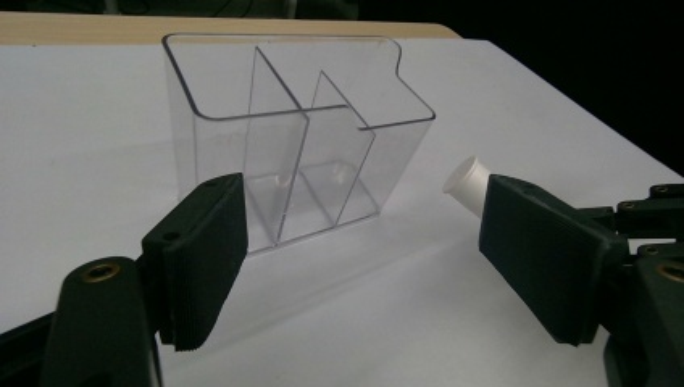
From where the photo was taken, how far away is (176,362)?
0.157 metres

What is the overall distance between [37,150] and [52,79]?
0.074 metres

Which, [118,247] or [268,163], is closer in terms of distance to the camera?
[268,163]

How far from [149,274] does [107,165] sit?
0.605ft

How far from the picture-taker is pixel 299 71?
0.648 feet

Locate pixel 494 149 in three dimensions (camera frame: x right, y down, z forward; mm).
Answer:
(155, -46, 356)

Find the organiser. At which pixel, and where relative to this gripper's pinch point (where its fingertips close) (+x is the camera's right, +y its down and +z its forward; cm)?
[297,136], offset (-2.8, -3.1, 3.3)

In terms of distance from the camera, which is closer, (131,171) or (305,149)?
(305,149)

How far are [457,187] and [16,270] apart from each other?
0.222 metres

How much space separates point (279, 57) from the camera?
0.607 feet

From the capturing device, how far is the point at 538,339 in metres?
0.219

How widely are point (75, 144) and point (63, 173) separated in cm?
2.5

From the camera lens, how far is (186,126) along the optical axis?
13.6 centimetres

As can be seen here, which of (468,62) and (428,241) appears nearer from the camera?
(428,241)

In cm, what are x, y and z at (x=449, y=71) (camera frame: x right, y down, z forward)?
(13.7, -15.7, 44.8)

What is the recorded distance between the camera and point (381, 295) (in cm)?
20.9

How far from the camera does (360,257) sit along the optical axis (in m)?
0.223

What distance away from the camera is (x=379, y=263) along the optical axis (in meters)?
0.224
